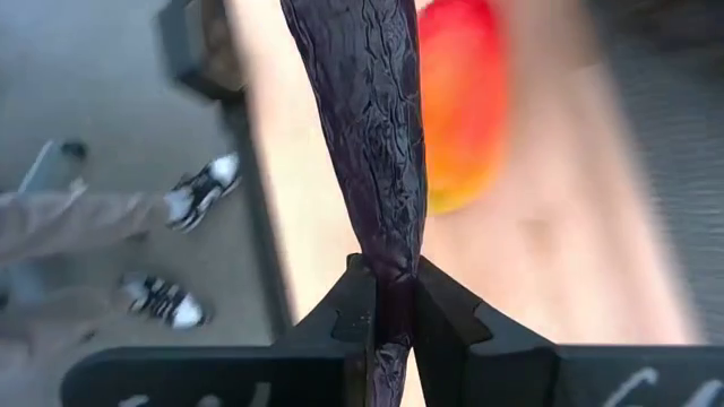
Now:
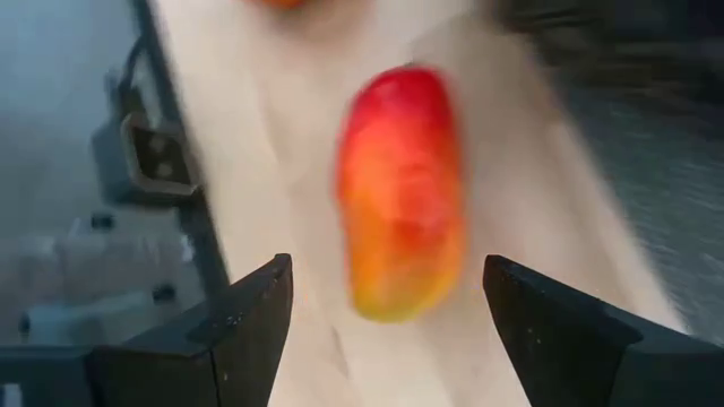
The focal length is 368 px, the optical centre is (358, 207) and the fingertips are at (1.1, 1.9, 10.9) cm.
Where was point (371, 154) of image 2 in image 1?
[438, 58]
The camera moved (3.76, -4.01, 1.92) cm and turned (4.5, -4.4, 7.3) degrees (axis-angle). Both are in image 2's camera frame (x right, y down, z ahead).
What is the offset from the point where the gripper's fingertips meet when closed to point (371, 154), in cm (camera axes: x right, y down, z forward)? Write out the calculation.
Same point in image 1: (438, 58)
Lens distortion: small
With the camera's turn undone = (438, 58) rotated by (-4.5, 4.4, -7.3) degrees = (448, 78)
Shift in x = 448 - 371 = 77 px
Pixels from centre = 448 - 358 = 90 px
Depth = (focal length * move right - pixels from centre * move ahead) / shift = (368 * 3.76 - 90 * 1.92) / 77 = (1383.68 - 172.8) / 77 = 1210.88 / 77 = 15.7 cm
Right of the camera = (x - centre x) * depth / focal length = (371 - 358) * 15.7 / 368 = 0.6 cm
Down from the camera = (y - centre y) * depth / focal length = (154 - 207) * 15.7 / 368 = -2.3 cm
Offset = (right, down, depth) - fingertips = (0.6, -2.3, 15.7) - (1.1, 1.9, 10.9) = (-0.5, -4.2, 4.8) cm
Would closing now pinch that exact spot? no
